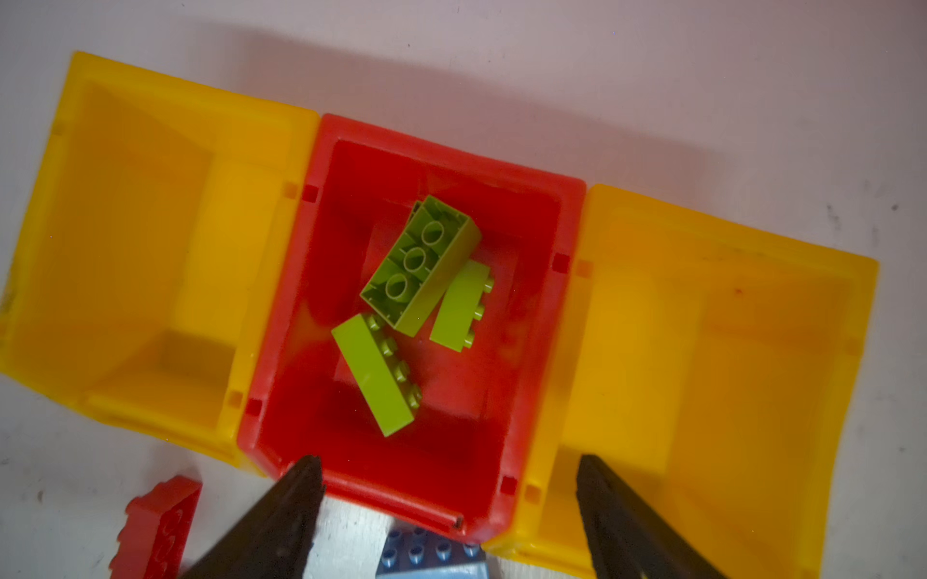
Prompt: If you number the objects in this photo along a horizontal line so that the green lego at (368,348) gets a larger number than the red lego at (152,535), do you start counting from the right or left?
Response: Left.

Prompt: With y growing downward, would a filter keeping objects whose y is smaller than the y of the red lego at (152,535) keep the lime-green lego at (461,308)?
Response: Yes.

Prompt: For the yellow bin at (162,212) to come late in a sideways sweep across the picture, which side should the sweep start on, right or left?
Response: Right.

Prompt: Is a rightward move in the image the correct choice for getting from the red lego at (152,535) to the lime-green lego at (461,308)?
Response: Yes.

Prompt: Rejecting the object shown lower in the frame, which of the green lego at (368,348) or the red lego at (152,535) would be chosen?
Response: The green lego.

